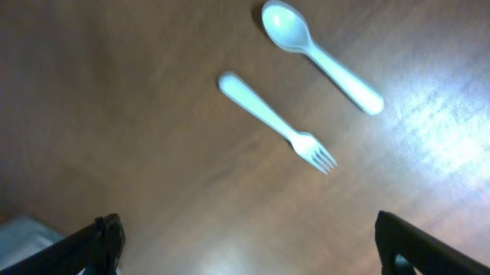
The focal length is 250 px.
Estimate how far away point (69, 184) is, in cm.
33.6
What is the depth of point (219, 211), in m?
0.33
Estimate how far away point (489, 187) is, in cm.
29.2
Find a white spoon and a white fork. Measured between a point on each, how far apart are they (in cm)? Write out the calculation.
White spoon: at (285, 22), depth ≈ 24.3 cm
White fork: at (308, 147), depth ≈ 28.8 cm
Gap across the image ≈ 13.0 cm
Depth gap = 28.8 - 24.3 = 4.5 cm
Distance = √(gap across the image² + depth gap²) = √(13.0² + 4.5²) = 13.8 cm
